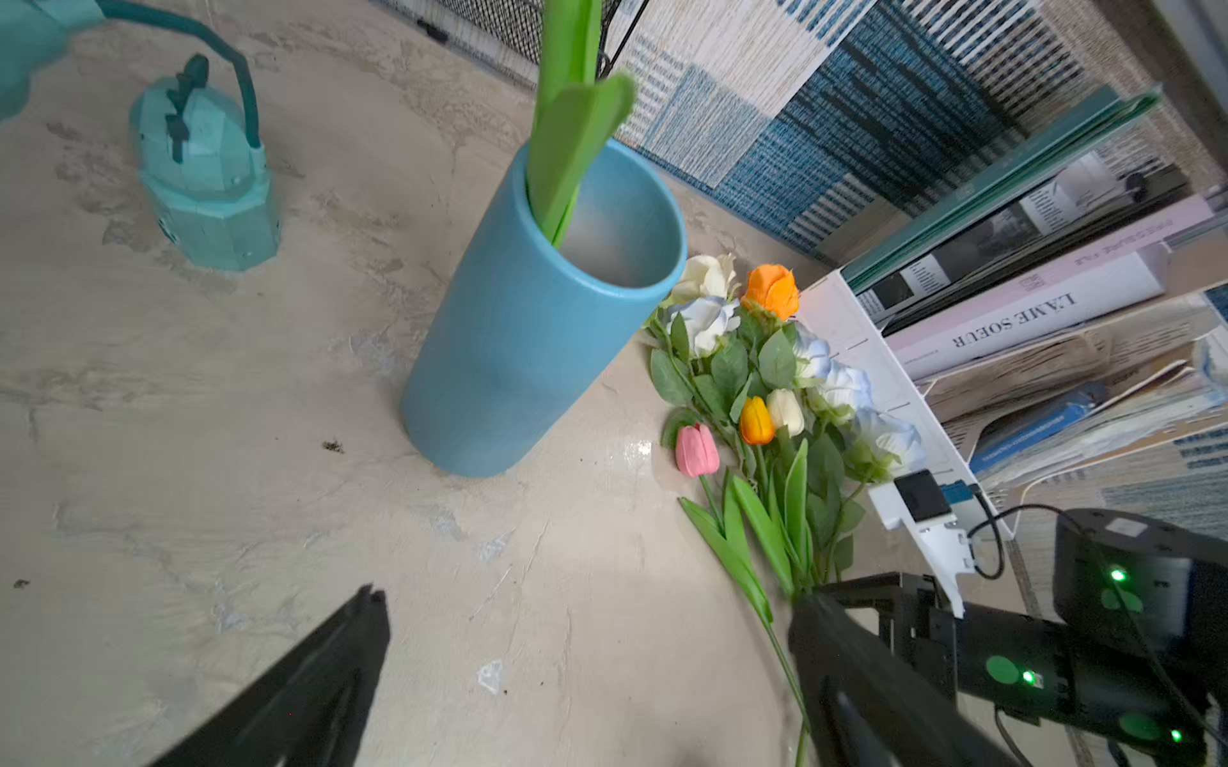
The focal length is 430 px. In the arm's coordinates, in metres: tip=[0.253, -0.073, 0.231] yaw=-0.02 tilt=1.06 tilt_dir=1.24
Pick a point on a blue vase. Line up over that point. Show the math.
Blue vase: pixel (543, 312)
Going straight down, the gripper lands at: (427, 623)
Offset right in the picture ≈ -0.009 m, ignoring height (the point only appears right of the landing spot because of the viewpoint)
Offset up in the picture ≈ 0.088 m
Picture right, in the arm's axes = (cos(yaw), sin(yaw)) = (cos(-0.02), sin(-0.02)) = (1.000, -0.020)
Picture up, in the arm's axes = (-sin(yaw), cos(yaw)) = (0.020, 1.000)
Move = offset right × picture right + offset up × picture up = -0.009 × (1.000, -0.020) + 0.088 × (0.020, 1.000) = (-0.007, 0.088) m
Goal = tip + move = (0.253, -0.073) + (-0.007, 0.088) = (0.246, 0.015) m
Distance to move = √((-0.007)² + 0.088²) = 0.088 m
Lined up already (within 0.02 m)? 0.088 ≥ 0.02, so no
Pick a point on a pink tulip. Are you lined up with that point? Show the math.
Pink tulip: pixel (697, 456)
Going straight down, the gripper lands at: (427, 623)
Offset right in the picture ≈ 0.197 m
Offset up in the picture ≈ 0.118 m
Picture right, in the arm's axes = (cos(yaw), sin(yaw)) = (cos(-0.02), sin(-0.02)) = (1.000, -0.020)
Picture up, in the arm's axes = (-sin(yaw), cos(yaw)) = (0.020, 1.000)
Move = offset right × picture right + offset up × picture up = 0.197 × (1.000, -0.020) + 0.118 × (0.020, 1.000) = (0.199, 0.114) m
Goal = tip + move = (0.253, -0.073) + (0.199, 0.114) = (0.452, 0.041) m
Distance to move = √(0.199² + 0.114²) = 0.229 m
Lined up (within 0.02 m)? 0.229 ≥ 0.02, so no
